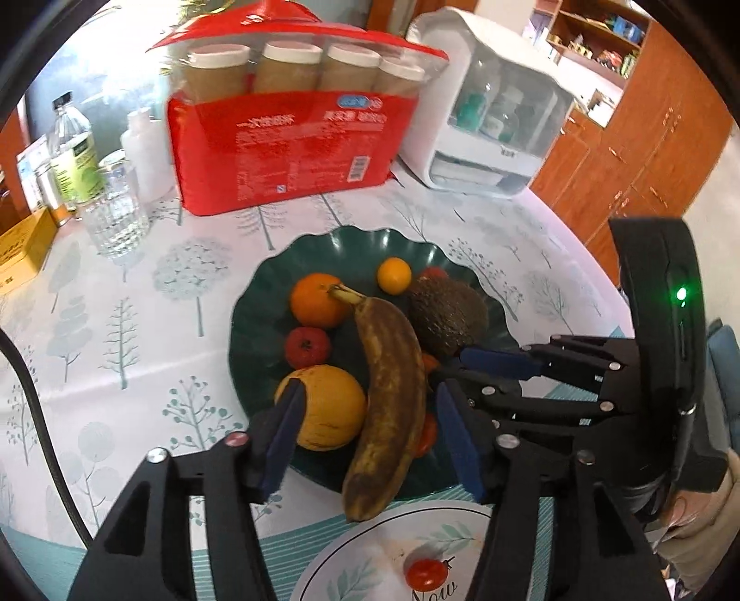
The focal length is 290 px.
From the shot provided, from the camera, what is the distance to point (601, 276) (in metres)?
0.428

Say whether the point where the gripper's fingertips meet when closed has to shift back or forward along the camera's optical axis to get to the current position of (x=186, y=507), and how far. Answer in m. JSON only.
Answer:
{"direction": "back", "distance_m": 0.074}

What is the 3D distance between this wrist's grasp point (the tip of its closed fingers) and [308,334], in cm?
7.9

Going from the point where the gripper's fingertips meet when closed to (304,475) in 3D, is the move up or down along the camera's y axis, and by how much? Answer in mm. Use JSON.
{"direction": "down", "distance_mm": 61}

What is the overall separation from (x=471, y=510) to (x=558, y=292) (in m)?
0.321

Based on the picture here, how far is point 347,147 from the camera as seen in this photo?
28.7cm

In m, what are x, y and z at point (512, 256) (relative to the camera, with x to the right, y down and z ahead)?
(0.204, -0.080, 0.361)

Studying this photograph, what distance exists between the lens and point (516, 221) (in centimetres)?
43.0

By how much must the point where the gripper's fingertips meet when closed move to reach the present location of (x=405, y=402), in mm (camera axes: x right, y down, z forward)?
(21, 15, 22)

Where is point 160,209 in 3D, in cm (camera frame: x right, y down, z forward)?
(-26.3, -13.2, 27.2)

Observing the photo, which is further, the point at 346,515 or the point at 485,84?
the point at 485,84

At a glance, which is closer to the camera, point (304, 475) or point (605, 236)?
point (304, 475)

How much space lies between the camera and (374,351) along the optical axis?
6.78 inches

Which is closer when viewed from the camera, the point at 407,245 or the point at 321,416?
the point at 321,416

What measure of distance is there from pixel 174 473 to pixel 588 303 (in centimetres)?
51.2

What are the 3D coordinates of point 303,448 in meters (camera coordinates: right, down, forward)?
(-0.041, 0.085, 0.161)

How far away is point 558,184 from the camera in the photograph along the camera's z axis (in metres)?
1.437

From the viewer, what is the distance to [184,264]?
9.33 inches

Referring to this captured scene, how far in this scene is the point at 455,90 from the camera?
26.5cm

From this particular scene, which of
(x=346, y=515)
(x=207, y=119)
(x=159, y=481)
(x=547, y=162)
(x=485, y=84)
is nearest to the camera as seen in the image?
(x=159, y=481)

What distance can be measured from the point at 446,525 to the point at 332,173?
37.7 cm

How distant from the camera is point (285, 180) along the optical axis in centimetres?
29.1

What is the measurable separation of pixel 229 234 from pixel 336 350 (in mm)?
177

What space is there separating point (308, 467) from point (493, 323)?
0.665 feet

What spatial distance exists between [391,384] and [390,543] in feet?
0.393

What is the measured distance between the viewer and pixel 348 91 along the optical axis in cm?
21.9

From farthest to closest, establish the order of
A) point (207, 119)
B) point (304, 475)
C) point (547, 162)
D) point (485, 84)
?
1. point (547, 162)
2. point (485, 84)
3. point (207, 119)
4. point (304, 475)
